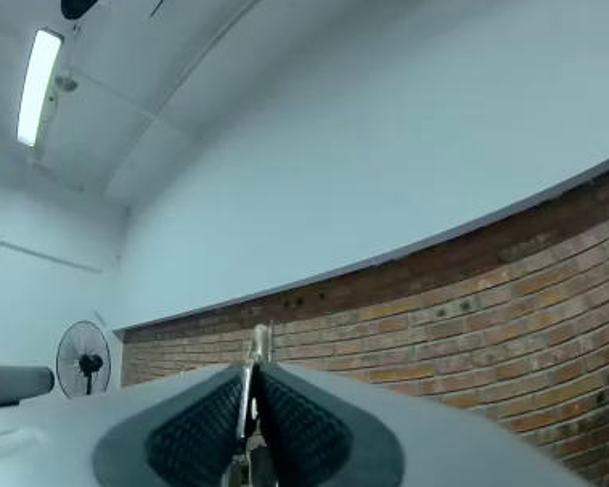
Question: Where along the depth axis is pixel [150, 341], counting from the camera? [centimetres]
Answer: 185.7 centimetres.

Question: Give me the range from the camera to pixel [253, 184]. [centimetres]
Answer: 142.8 centimetres.

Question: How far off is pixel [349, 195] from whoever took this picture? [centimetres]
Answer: 103.7 centimetres.

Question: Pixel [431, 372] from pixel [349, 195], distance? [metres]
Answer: 0.743 metres.

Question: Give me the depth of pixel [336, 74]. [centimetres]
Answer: 130.9 centimetres.

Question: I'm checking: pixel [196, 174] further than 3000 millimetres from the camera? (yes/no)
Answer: No.

